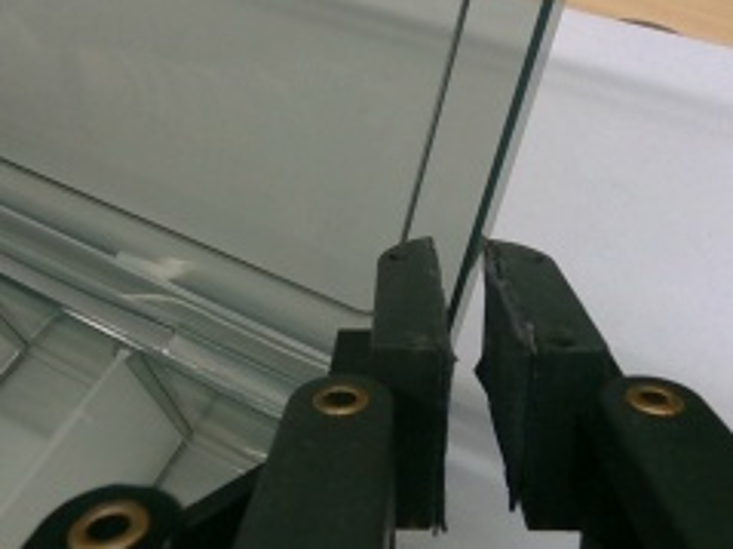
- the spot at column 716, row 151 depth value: 19.0cm
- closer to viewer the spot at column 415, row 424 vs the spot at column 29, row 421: the spot at column 415, row 424
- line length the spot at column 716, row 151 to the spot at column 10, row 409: 19.9cm
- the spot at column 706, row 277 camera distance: 16.7cm
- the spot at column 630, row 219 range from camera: 17.9cm
